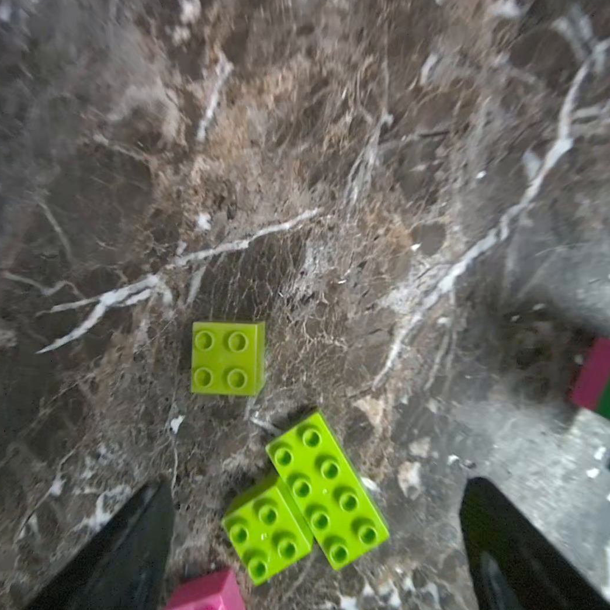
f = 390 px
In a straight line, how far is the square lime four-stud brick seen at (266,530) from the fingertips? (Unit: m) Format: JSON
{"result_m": 0.108}
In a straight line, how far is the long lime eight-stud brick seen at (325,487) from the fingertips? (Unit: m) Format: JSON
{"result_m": 0.105}
